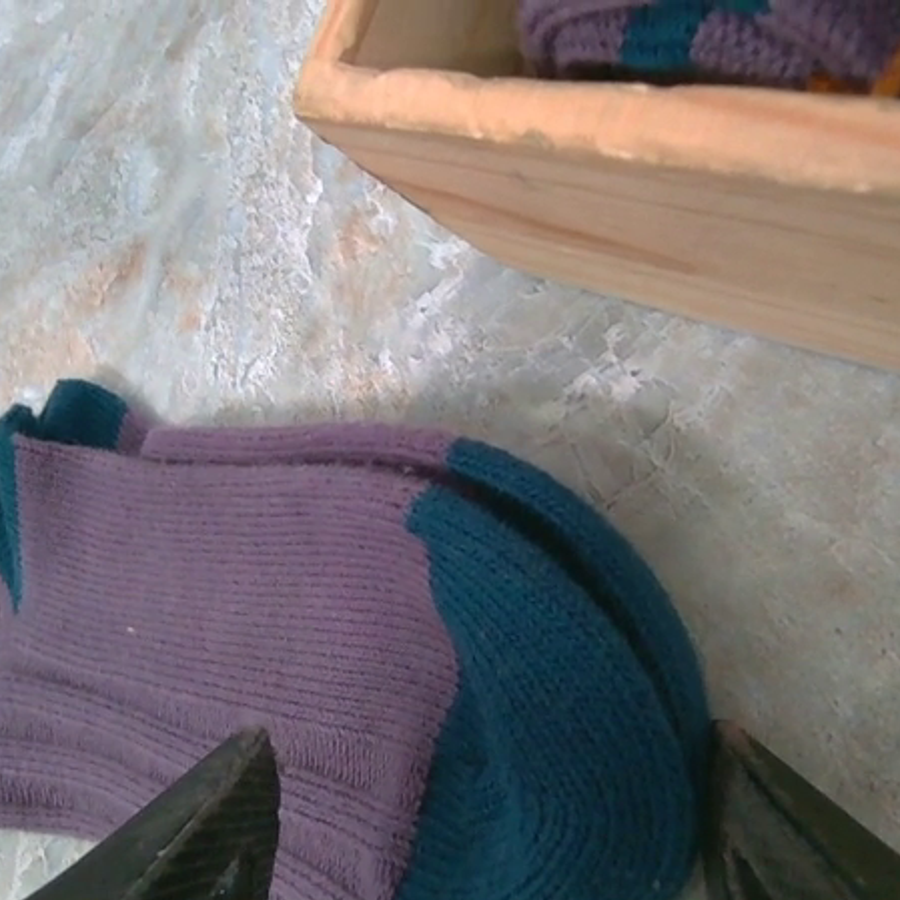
does the gripper's pointing line pass within 0.01m of the sock at 353,610
no
Along the tool's pointing axis, how far past the tip is the sock at 353,610? A rough figure will do.
0.03m
